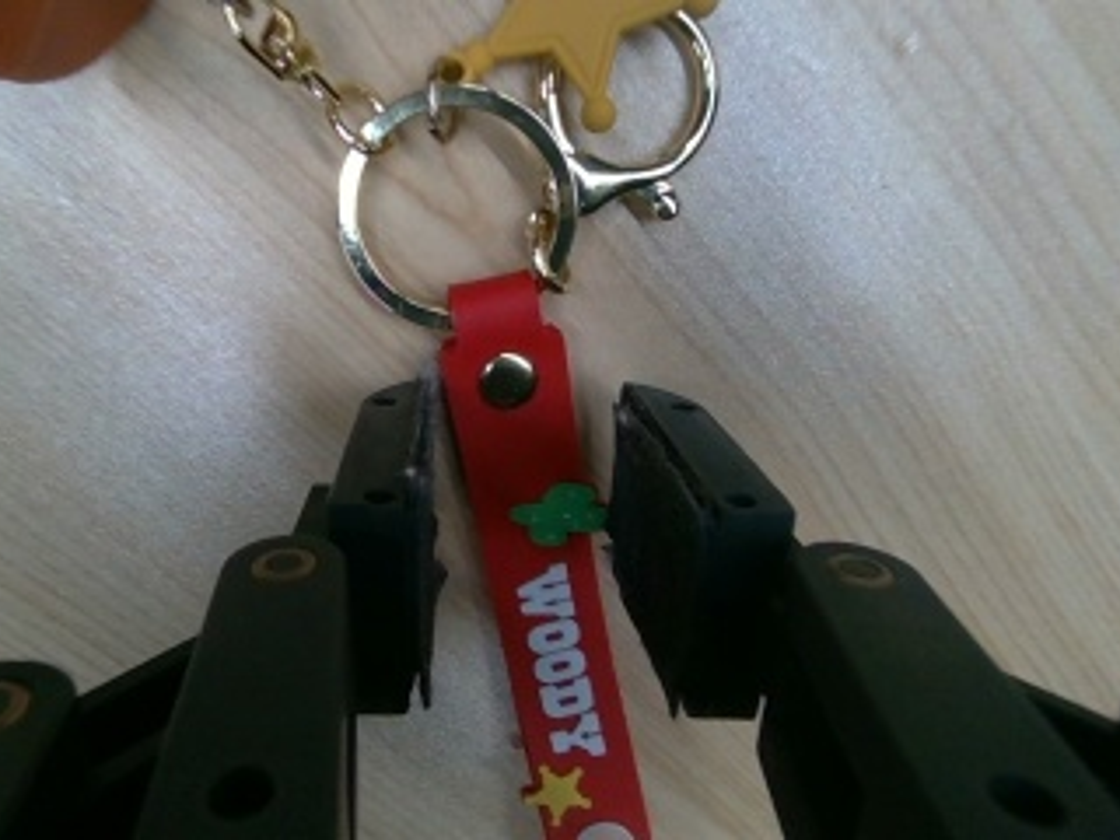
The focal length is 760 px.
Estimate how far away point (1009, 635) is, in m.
0.136
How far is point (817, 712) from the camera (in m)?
0.061
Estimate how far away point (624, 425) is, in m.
0.091
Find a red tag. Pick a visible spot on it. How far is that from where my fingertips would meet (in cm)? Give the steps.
Where the fingertips would meet: pixel (521, 463), depth ≈ 11.2 cm
Red tag: pixel (505, 369), depth ≈ 10.6 cm
Forward = object depth - fingertip depth = 10.6 - 11.2 = -0.6 cm
Right of the fingertips ≈ -0.3 cm
Down from the fingertips ≈ -1.4 cm
Distance = √(forward² + right² + down²) = √((-0.6)² + (-0.3)² + (-1.4)²) = 1.6 cm
